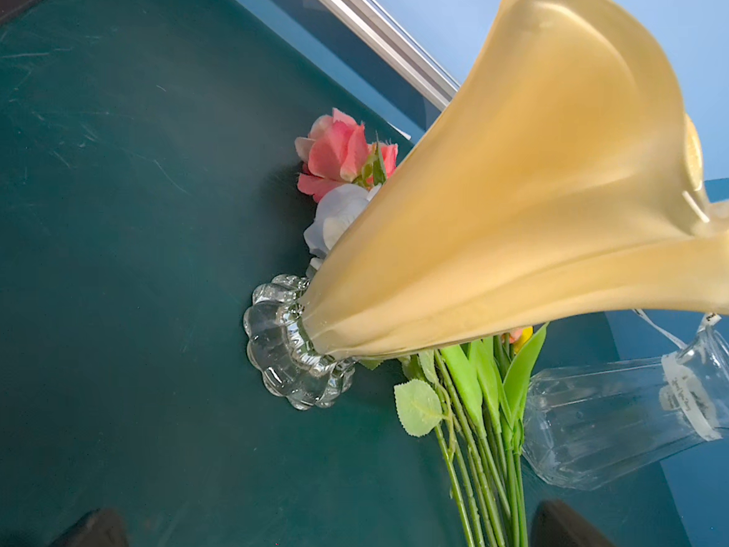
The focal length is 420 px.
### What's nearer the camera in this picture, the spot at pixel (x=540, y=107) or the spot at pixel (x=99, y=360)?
the spot at pixel (x=540, y=107)

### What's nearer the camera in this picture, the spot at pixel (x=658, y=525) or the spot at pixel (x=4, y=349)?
the spot at pixel (x=4, y=349)

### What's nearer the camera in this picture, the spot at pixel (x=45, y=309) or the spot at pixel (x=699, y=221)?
the spot at pixel (x=699, y=221)

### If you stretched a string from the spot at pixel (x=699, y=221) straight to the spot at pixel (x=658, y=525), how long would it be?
631 millimetres

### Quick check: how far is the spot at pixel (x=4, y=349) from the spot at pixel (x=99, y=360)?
38 millimetres

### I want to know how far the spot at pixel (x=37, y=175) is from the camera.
204 millimetres

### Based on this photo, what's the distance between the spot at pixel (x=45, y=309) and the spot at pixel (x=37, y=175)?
69 millimetres

